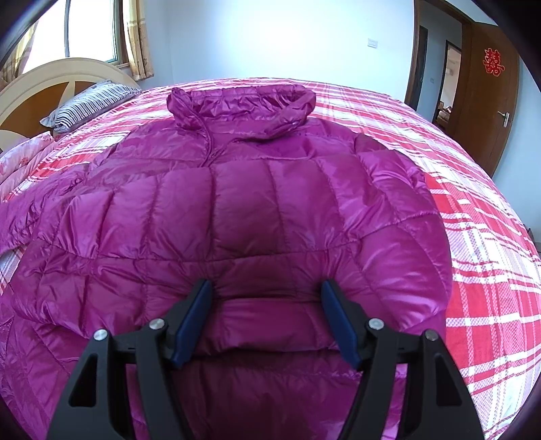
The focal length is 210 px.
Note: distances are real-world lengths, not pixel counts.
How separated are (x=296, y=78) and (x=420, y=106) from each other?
2682 millimetres

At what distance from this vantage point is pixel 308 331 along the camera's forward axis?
0.305 ft

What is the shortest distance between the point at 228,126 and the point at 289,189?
16.4 centimetres

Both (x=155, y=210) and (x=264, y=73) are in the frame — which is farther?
(x=264, y=73)

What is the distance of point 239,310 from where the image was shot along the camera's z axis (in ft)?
0.325

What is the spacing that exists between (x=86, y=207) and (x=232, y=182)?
0.419ft

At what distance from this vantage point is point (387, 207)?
0.129 meters

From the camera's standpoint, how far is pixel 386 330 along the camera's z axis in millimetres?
64

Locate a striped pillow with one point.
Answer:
(91, 102)

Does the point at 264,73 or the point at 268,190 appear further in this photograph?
the point at 264,73

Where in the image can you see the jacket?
(243, 190)

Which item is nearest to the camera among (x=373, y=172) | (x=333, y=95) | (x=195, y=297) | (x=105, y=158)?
(x=195, y=297)

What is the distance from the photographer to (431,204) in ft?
0.417

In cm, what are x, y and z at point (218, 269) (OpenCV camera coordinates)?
(-2.5, 2.1, 11.1)

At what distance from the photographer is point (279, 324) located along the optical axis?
0.095 m

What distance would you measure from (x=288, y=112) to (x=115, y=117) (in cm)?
68.1

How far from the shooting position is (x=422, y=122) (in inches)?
17.39

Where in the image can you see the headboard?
(41, 88)

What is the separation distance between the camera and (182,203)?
0.130 m

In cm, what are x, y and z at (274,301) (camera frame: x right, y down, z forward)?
(0.5, 3.6, 10.3)
